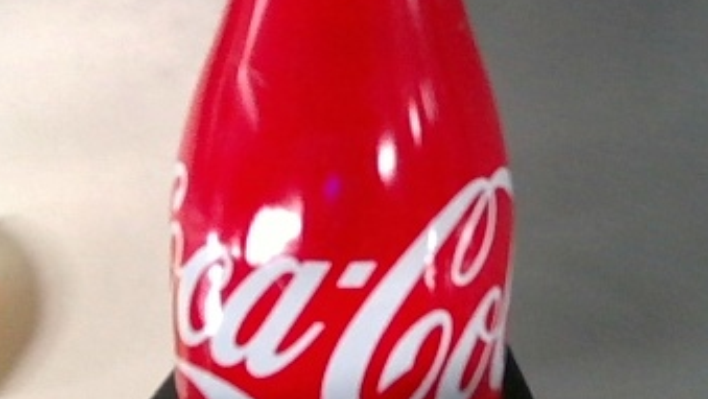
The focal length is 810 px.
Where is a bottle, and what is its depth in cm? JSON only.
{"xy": [345, 207], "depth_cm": 9.1}
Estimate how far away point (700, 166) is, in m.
0.280
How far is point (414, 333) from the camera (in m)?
0.094
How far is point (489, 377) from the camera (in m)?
0.108
